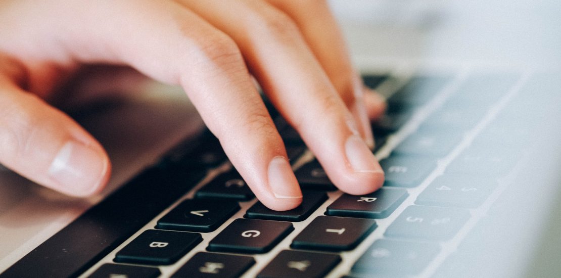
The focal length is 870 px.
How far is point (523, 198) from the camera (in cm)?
19.2
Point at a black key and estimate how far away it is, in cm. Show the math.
Location: (158, 247)
Endpoints: (115, 256), (202, 238)
Span in the image = √((202 - 115)² + (256 - 238)²) = 89 px
Actual span ≈ 1.9 cm
Distance from the camera = focal length × actual span / span in the image = 870 × 1.9 / 89 = 18.6 cm
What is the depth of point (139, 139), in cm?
25.9
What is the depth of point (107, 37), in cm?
23.3
